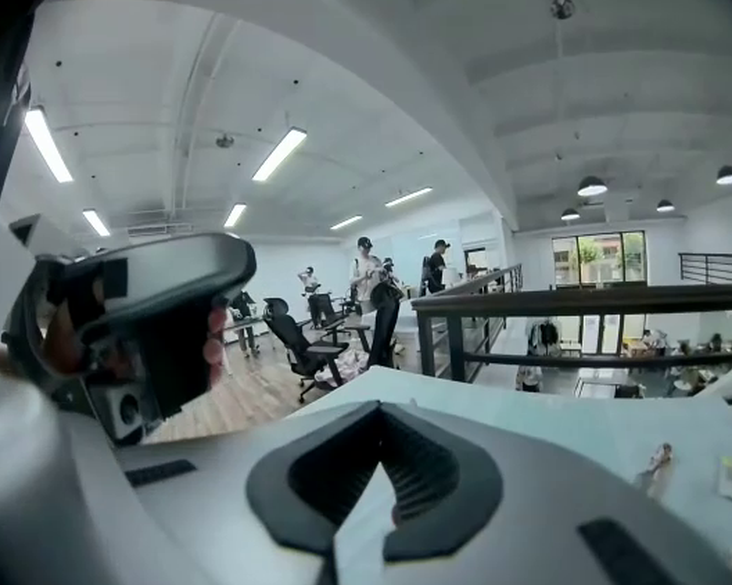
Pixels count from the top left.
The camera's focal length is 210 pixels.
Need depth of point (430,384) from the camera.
0.66m.
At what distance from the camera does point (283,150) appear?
2.21m.
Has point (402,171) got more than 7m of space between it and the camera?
Nope.
